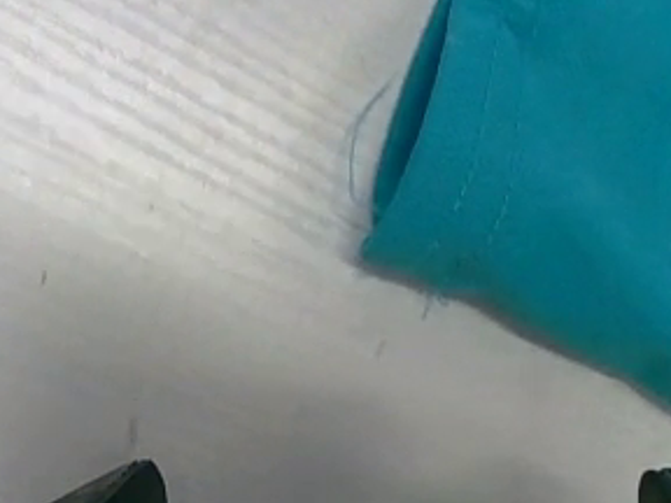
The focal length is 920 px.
Work out how far the surface at [26, 310] is from the camera's viewpoint.
Answer: 16.3 cm
Camera distance of the surface at [371, 418]?
Answer: 17.5 cm
Estimate how far from the lens the surface at [481, 429] is.
Answer: 17.9 cm
Find the depth of the surface at [215, 497].
Answer: 16.9 cm
Is the surface at [611, 238] less than 9.1 cm out from the lens?
Answer: No
Where along the depth axis is the surface at [450, 208], counting from the camera?
Answer: 16.1 cm
